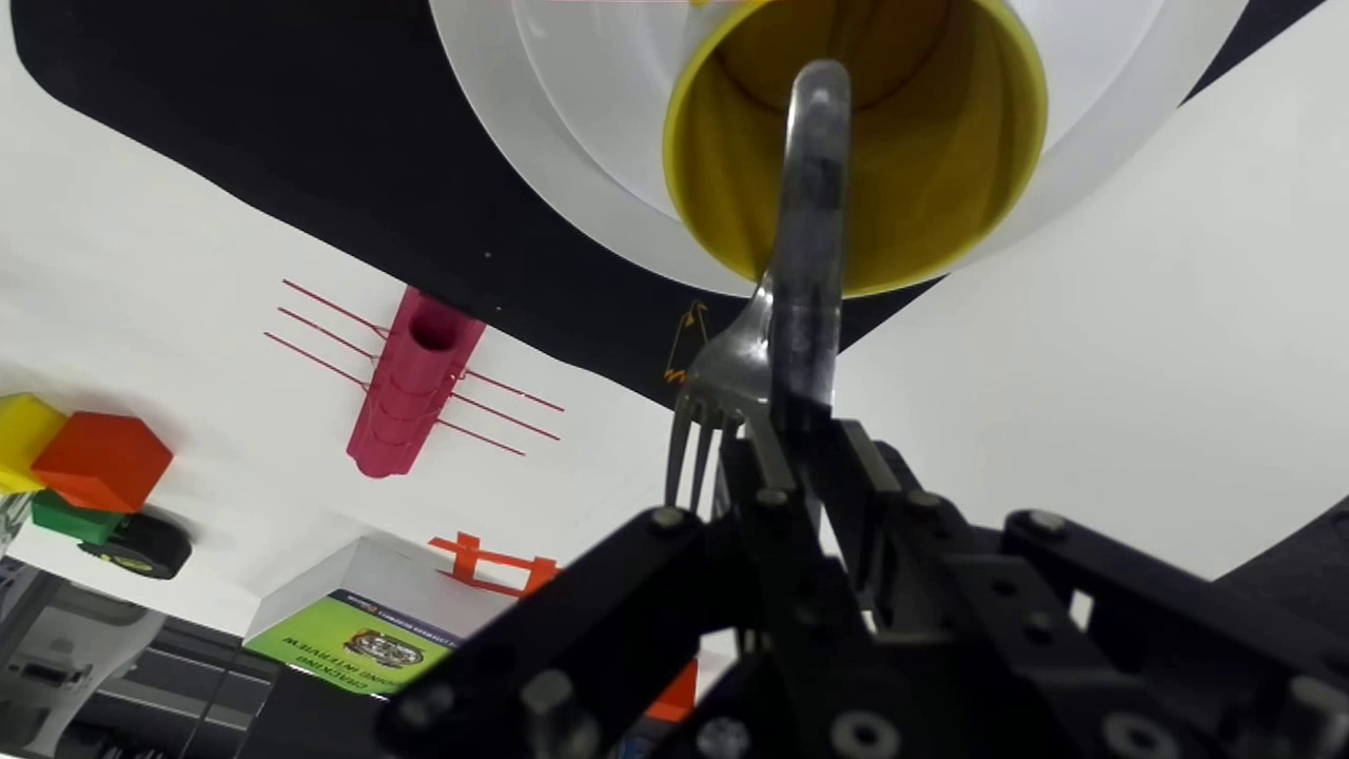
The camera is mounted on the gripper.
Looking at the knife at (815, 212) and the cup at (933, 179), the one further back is the cup.
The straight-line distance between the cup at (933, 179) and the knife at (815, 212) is 6 centimeters.
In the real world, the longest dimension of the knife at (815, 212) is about 8 centimeters.
